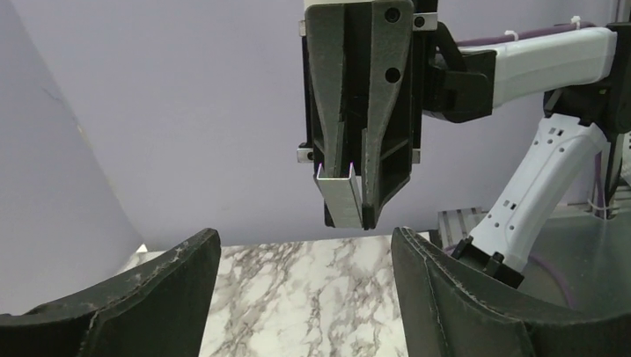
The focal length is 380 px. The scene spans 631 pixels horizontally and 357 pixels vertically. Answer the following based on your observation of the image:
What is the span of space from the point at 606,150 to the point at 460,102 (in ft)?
1.570

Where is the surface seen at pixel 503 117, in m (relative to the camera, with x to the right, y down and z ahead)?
(0.344, -0.111, 0.686)

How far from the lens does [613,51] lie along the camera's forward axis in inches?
15.54

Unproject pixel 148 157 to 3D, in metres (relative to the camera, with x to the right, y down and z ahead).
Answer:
(-0.375, -0.046, 0.865)

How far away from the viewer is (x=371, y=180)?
6.72 inches

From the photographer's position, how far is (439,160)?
0.748 meters

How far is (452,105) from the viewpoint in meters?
0.309

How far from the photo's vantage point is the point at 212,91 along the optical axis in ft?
2.490

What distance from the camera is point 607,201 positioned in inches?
25.60

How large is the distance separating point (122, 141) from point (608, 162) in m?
0.950

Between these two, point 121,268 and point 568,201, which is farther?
point 121,268

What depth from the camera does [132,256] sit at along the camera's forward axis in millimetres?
957

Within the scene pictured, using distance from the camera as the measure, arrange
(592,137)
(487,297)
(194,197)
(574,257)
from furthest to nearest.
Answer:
1. (194,197)
2. (574,257)
3. (592,137)
4. (487,297)

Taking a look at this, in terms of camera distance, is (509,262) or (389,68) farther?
(509,262)

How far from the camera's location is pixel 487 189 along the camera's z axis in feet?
2.504

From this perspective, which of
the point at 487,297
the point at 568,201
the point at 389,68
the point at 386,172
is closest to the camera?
the point at 487,297

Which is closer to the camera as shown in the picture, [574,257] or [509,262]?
[509,262]

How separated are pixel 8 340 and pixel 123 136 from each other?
0.893m

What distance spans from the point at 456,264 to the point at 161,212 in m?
0.935

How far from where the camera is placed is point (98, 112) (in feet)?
2.714

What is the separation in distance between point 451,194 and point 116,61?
722 millimetres

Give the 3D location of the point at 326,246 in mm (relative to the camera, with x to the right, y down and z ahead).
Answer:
(23, 144, 801)

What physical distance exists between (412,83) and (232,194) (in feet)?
2.291
